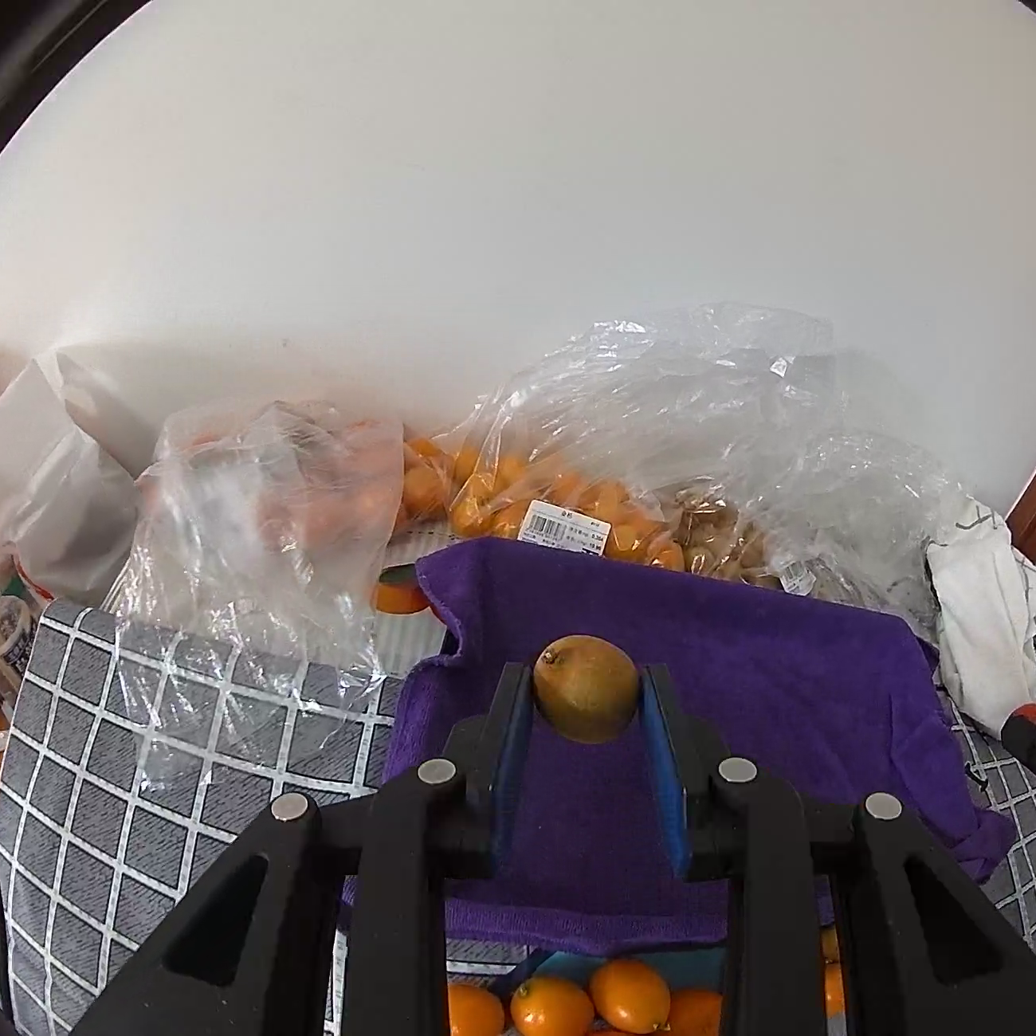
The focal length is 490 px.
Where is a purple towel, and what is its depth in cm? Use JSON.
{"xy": [824, 692], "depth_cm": 29.9}
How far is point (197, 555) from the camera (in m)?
0.211
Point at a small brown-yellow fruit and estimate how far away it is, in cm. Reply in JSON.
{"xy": [585, 681], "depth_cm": 10.7}
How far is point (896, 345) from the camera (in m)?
0.348
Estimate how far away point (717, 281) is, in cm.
31.6
